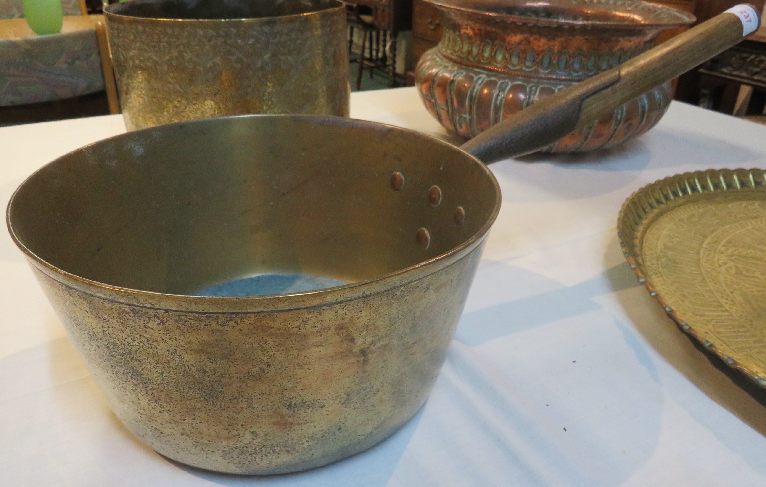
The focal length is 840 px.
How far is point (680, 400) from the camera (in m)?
0.496
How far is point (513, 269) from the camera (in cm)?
62.3
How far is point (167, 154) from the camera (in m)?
0.585
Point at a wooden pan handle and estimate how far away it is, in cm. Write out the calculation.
Position in the image: (610, 89)
Edges: (475, 155), (757, 15)
Span in the image = sqrt((757 - 475)^2 + (155 - 15)^2) = 315 px
Physical span ≈ 21.8 cm
Depth = focal length * physical span / span in the image = 840 * 21.8 / 315 = 58.1 cm
